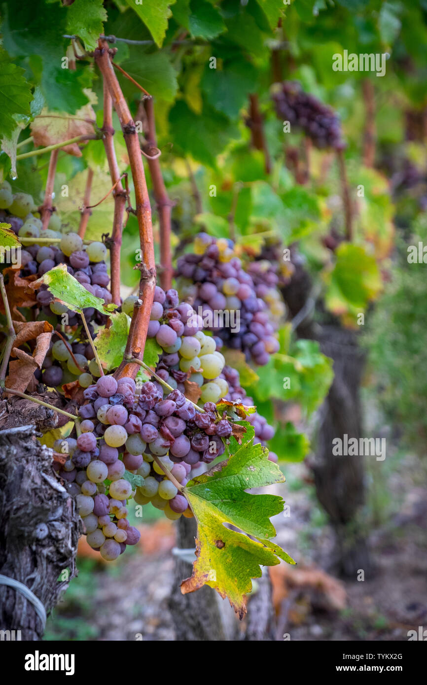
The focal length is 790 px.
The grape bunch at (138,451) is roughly 9.6 cm across.
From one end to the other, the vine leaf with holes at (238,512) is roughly 11.7 cm.
